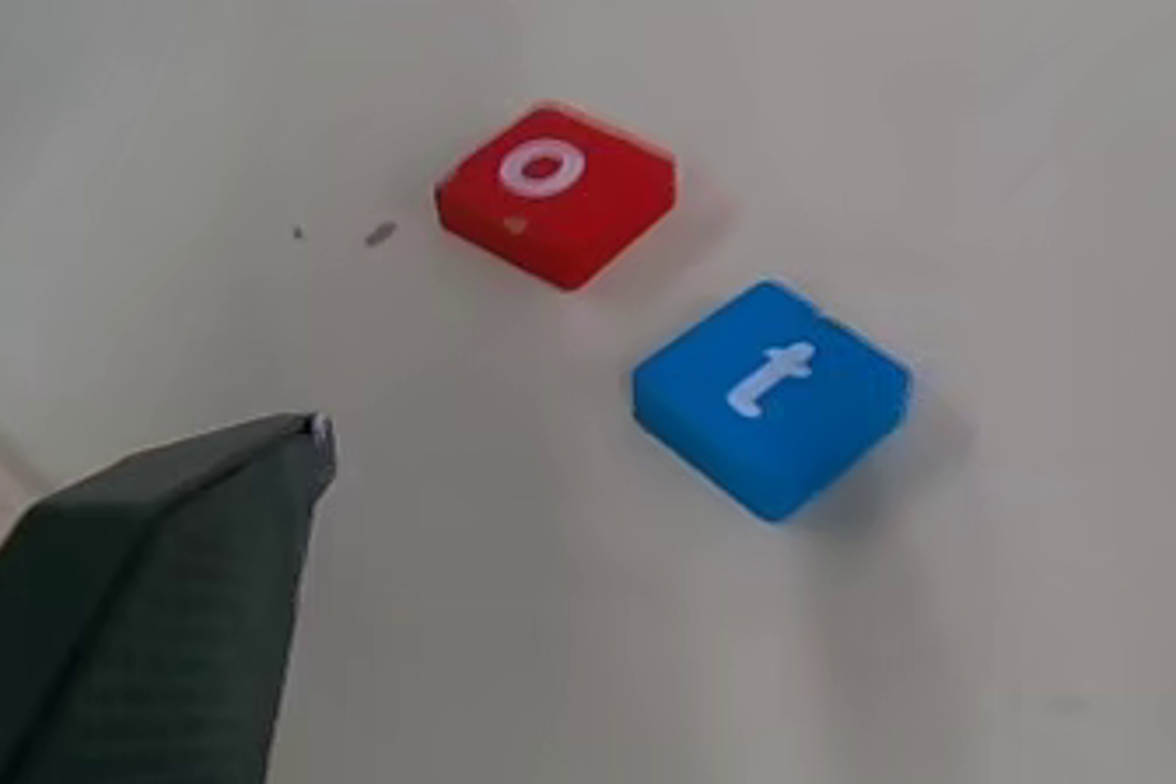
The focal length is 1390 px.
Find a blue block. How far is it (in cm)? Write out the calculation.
Location: (768, 397)
Edges: (687, 329), (855, 460)
Size in pixels = √((855 - 687)² + (460 - 329)²) = 213 px
Real size ≈ 3.4 cm
Distance from the camera = focal length × real size / size in pixels = 1390 × 3.4 / 213 = 22.2 cm
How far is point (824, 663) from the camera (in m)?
0.18
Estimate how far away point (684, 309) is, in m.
0.24
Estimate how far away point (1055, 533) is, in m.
0.20
